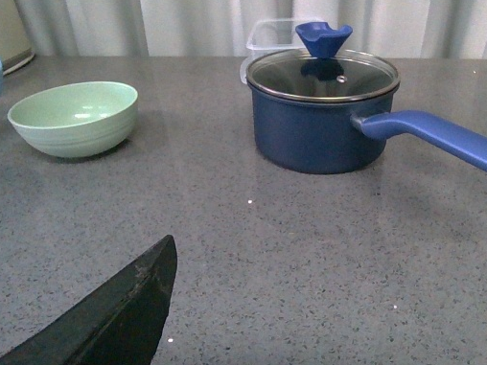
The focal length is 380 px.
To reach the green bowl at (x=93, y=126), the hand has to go left.
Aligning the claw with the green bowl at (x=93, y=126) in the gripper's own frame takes 22 cm left and 10 cm down.
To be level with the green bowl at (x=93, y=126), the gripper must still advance 29 cm.
